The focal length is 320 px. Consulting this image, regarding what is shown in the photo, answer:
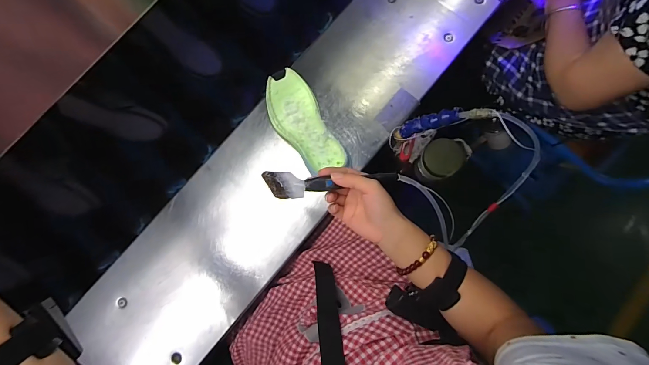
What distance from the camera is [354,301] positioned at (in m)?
0.52

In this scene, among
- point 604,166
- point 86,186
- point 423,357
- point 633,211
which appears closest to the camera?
point 423,357

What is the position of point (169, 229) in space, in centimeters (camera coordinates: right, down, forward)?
(-29.1, 8.8, 59.5)

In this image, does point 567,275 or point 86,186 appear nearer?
point 86,186

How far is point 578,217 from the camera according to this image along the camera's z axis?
135.2 centimetres

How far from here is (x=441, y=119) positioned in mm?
483

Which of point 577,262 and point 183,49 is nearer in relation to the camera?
point 183,49

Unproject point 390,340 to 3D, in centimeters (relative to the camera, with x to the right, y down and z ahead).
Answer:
(8.8, 21.0, 42.1)

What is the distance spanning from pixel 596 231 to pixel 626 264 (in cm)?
16.2

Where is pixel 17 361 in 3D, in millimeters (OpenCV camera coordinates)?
(-247, 144, 255)

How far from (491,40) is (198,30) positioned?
689 millimetres

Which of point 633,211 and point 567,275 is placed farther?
point 567,275

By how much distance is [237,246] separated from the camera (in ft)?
1.94

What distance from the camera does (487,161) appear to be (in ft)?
3.77

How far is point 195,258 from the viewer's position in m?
0.58

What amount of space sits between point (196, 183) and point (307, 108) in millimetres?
253

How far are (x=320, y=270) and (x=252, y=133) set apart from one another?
28.3 cm

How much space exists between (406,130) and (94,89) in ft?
1.90

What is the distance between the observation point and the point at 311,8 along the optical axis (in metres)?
0.69

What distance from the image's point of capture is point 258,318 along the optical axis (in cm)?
57.8

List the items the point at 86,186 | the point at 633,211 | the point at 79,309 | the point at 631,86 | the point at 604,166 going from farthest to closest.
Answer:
the point at 633,211 → the point at 604,166 → the point at 86,186 → the point at 79,309 → the point at 631,86

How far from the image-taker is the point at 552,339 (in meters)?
0.26

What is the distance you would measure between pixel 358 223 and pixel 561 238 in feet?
4.62
